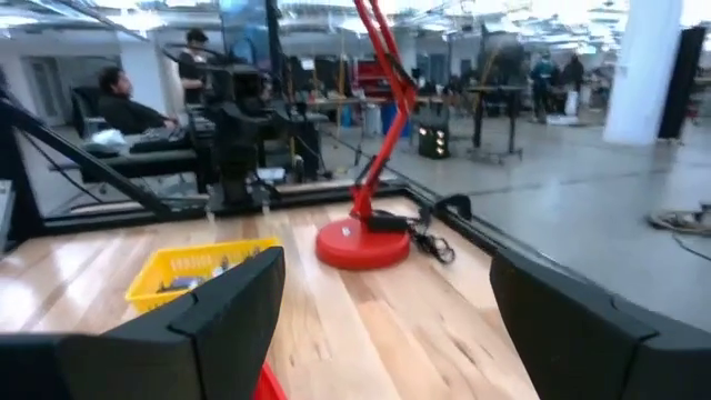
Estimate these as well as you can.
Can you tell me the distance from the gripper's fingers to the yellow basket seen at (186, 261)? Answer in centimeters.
42.0
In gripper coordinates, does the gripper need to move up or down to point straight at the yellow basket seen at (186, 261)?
down
